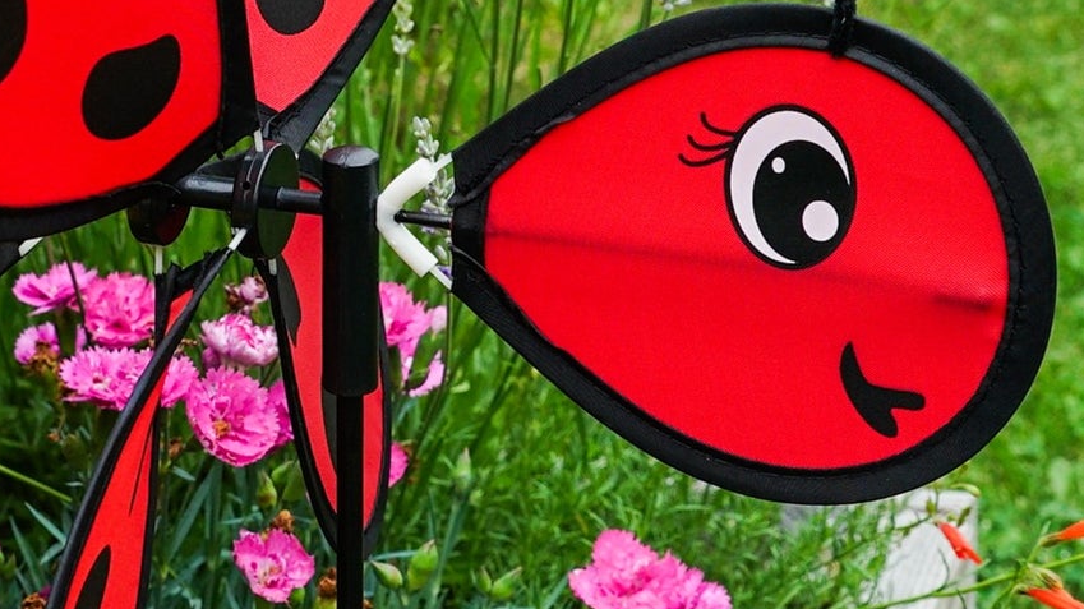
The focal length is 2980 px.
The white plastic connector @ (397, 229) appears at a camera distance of 68.0 centimeters.
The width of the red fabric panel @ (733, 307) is 9.2 centimeters.
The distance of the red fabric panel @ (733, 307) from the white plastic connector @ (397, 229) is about 7.8 centimeters.
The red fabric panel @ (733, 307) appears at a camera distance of 67.6 centimeters.
